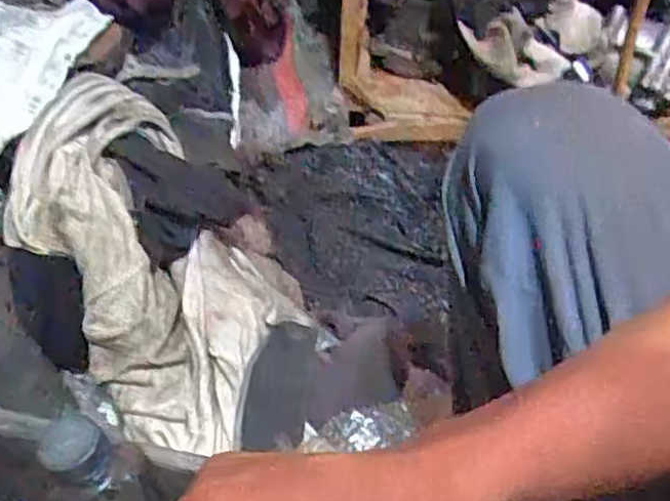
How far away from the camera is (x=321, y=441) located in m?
0.65

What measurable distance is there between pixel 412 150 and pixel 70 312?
552 mm

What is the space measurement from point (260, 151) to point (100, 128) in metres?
0.30

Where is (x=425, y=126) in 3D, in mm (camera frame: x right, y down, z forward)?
(134, -184, 1071)

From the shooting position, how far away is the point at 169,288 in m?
0.74

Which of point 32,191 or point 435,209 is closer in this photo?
point 32,191

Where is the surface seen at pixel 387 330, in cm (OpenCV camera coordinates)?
(5.8, 8.8, 79.9)

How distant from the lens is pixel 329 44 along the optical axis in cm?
112.5

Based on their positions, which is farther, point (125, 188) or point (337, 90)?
point (337, 90)

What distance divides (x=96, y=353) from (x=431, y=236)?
1.528ft

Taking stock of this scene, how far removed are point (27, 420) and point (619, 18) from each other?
2.871 ft

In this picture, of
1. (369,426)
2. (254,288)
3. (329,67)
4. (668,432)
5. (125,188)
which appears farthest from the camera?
(329,67)

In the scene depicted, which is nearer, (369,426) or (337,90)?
(369,426)

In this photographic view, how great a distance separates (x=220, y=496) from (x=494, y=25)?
0.76 metres

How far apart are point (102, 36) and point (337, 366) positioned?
1.474 ft

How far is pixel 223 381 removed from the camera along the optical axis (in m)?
0.72

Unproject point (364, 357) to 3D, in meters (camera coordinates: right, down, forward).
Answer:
(0.031, 0.113, 0.765)

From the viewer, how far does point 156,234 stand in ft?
2.47

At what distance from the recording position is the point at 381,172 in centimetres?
104.9

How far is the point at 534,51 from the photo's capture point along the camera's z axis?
0.95 meters

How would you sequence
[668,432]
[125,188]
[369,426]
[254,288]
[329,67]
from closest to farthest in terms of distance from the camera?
[668,432] < [369,426] < [125,188] < [254,288] < [329,67]

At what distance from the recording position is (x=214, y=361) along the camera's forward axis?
72.8 centimetres

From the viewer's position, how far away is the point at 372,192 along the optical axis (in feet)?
3.37
